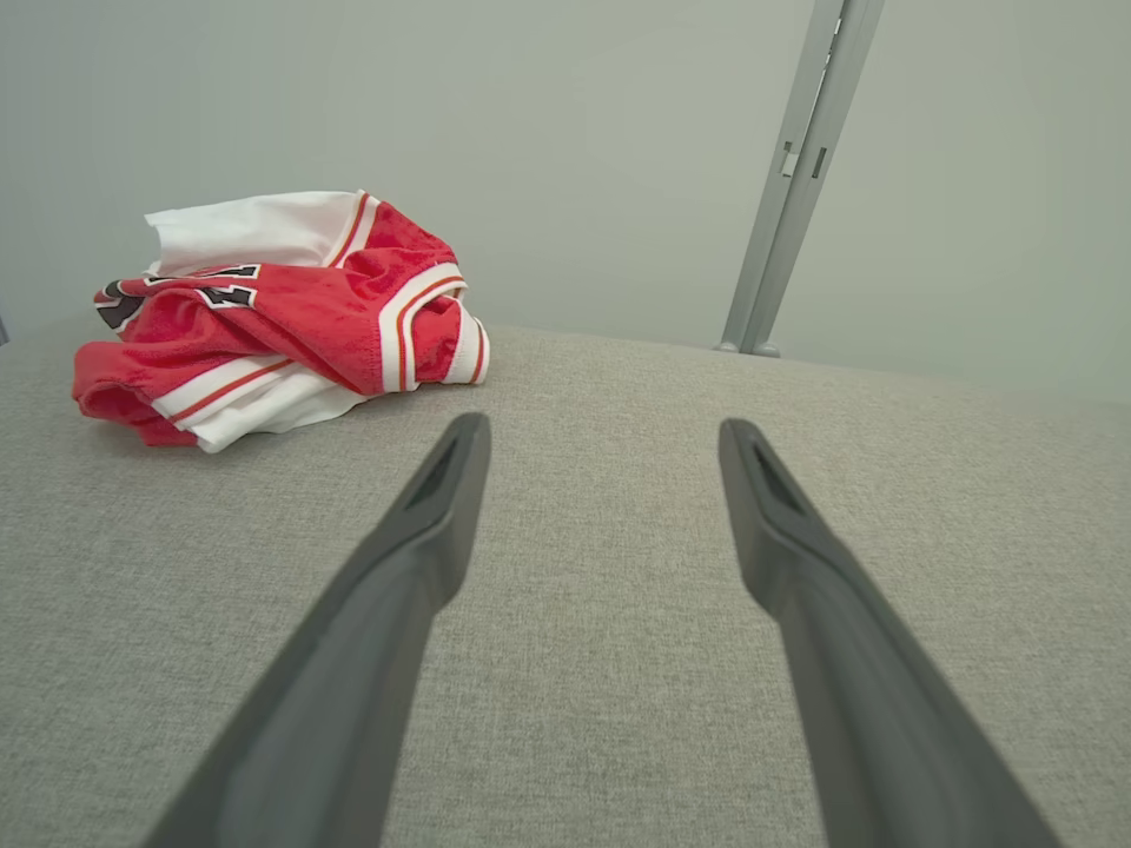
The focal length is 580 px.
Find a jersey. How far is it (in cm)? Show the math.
Pixel: (292, 318)
Opposite edges: (74, 361), (456, 262)
Apparent size = √((456 − 74)² + (361 − 262)²) = 395 px
Actual size ≈ 19.6 cm
Distance = focal length × actual size / apparent size = 580 × 19.6 / 395 = 28.8 cm
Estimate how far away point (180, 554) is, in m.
0.217
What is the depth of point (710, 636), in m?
0.221
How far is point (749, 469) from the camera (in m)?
0.098
